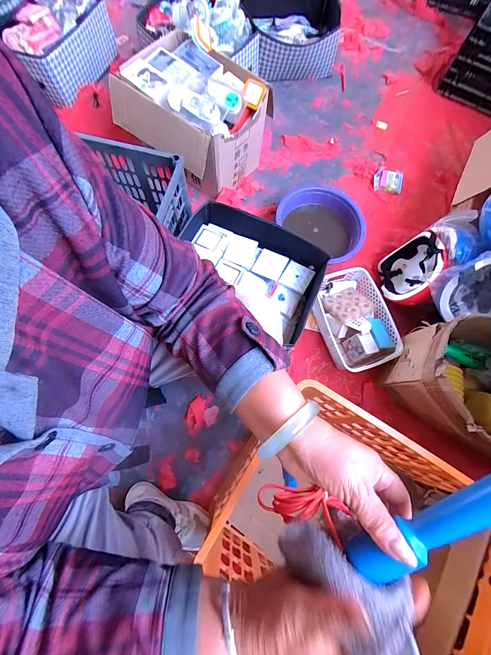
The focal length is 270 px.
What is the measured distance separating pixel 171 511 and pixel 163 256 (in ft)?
2.07

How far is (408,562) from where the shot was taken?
0.20 metres

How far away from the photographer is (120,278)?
0.23 metres

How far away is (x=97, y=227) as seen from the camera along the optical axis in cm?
19.1

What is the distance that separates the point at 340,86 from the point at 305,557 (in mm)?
1776

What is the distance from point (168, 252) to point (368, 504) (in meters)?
0.28

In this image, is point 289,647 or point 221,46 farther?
point 221,46

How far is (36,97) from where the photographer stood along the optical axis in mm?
158

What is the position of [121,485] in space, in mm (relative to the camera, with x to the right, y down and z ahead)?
(-317, 406, 704)

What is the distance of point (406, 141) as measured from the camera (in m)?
1.14

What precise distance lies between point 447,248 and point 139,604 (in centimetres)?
95.6

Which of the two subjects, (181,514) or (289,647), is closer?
(289,647)

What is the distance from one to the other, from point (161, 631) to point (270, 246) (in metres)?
0.82

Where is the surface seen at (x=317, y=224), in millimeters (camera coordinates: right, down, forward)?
(252, -362, 960)

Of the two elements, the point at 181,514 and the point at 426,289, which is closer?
the point at 181,514

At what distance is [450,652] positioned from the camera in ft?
1.54

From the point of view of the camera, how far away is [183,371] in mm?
456

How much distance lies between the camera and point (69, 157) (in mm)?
170

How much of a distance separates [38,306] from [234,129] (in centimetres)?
87.4

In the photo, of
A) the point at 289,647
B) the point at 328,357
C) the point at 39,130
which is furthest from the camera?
the point at 328,357

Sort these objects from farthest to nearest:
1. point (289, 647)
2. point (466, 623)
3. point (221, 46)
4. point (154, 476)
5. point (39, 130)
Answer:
point (221, 46) > point (154, 476) > point (466, 623) > point (289, 647) > point (39, 130)

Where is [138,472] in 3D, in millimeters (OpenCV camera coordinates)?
(-283, 384, 730)

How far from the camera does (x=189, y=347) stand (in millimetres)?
301
